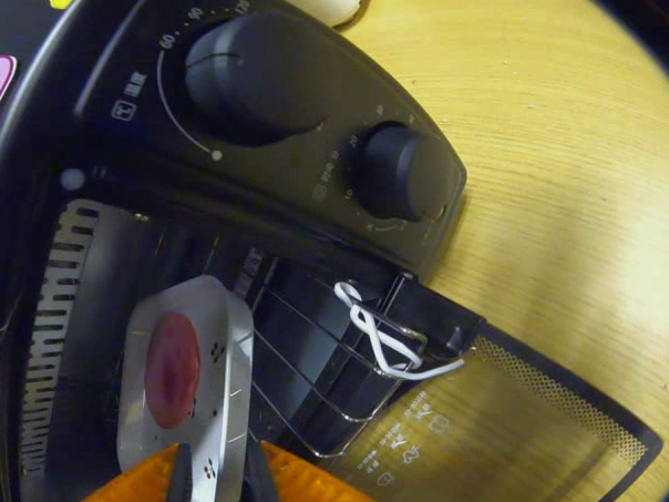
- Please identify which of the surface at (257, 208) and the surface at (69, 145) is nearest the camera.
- the surface at (69, 145)
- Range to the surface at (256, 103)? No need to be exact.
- ~7 cm
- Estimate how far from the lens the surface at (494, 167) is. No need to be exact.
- ~19 cm
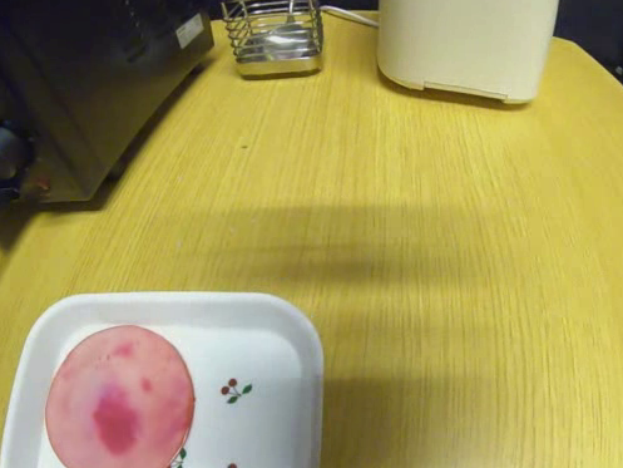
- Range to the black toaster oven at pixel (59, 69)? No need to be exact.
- ~18 cm
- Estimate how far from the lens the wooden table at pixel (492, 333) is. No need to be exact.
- ~18 cm
